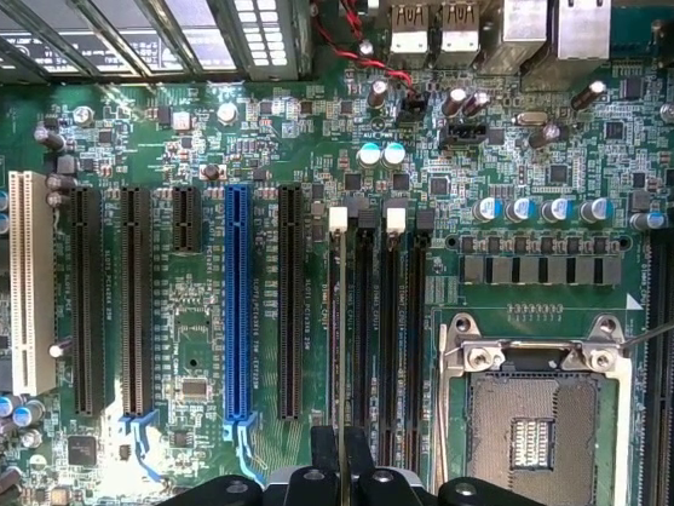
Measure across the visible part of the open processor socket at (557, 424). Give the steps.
Physical size ~ 7.7 cm
Edge pixels: (435, 423), (630, 425)
Apparent size = sqrt((630 - 435)**2 + (425 - 423)**2) = 195 px
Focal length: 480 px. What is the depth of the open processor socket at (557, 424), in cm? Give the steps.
Depth = focal length * physical size / apparent size = 480 * 7.7 / 195 = 19.0 cm
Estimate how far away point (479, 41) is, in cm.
17.4
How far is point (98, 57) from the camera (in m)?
0.17
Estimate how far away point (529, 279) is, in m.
0.18
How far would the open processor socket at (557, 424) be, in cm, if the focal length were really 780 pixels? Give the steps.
Depth = focal length * physical size / apparent size = 780 * 7.7 / 195 = 30.8 cm
